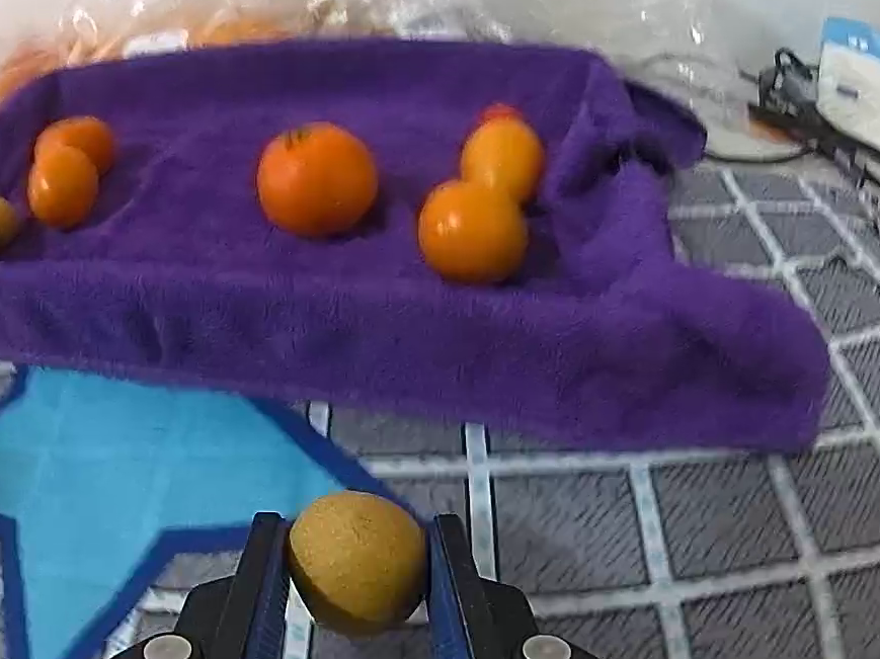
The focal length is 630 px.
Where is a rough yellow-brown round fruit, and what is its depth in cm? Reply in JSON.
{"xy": [357, 555], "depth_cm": 10.4}
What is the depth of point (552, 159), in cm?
20.9
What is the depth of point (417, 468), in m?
0.16
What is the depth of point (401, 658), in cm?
12.4
